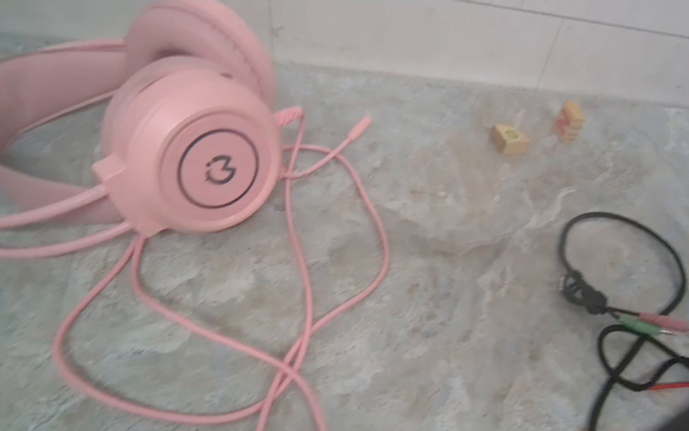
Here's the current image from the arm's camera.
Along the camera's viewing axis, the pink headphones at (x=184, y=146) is 271 millimeters out.
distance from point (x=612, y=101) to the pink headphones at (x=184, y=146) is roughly 525 millimeters
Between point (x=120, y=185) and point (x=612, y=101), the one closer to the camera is point (x=120, y=185).
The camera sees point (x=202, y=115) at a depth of 269 millimeters.
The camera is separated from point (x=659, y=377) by 258 millimeters.
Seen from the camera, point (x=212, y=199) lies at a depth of 300 millimeters.
